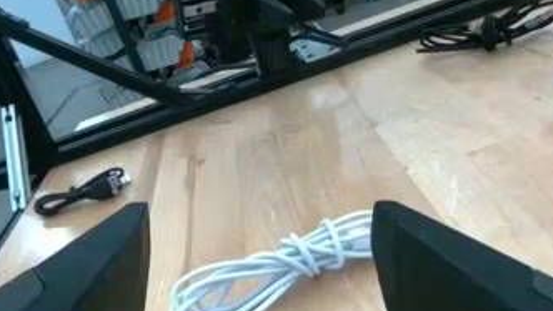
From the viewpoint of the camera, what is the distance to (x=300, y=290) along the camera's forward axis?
37.0 cm

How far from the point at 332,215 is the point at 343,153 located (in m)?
0.099

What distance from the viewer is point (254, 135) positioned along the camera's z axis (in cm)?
63.1

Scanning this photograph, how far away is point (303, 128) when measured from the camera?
0.601m

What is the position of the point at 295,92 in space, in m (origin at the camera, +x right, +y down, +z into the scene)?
(0.023, -0.083, 0.711)

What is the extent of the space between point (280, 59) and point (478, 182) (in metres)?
0.372

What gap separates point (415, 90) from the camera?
0.595 metres

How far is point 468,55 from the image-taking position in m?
0.636

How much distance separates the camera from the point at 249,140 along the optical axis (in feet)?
2.034

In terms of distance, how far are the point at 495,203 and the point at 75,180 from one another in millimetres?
499

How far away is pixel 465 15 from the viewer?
0.720 meters

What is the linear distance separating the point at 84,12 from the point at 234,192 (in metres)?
2.394

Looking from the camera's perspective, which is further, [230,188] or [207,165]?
[207,165]

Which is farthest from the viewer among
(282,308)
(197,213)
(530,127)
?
(197,213)

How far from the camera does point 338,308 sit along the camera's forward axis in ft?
1.130

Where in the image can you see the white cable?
(265, 278)

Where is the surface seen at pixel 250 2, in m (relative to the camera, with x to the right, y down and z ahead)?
(-0.025, -0.141, 0.491)

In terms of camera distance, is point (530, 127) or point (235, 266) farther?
point (530, 127)
